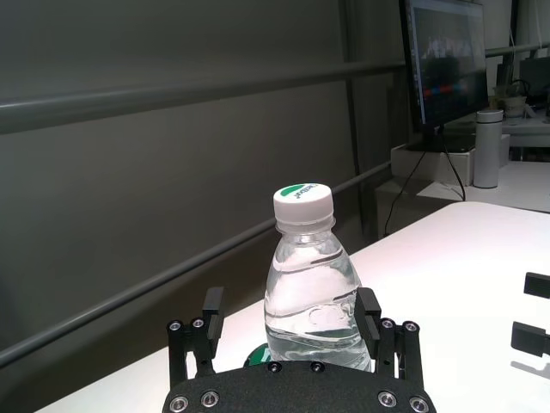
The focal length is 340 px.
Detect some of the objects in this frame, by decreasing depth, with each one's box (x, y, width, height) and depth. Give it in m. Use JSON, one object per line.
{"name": "white box", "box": [390, 134, 120, 52], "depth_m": 1.097}
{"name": "black computer monitor", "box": [400, 0, 88, 134], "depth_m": 0.980}
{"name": "white thermos bottle", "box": [474, 110, 29, 78], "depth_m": 0.925}
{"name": "clear plastic water bottle", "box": [265, 184, 105, 186], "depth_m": 0.187}

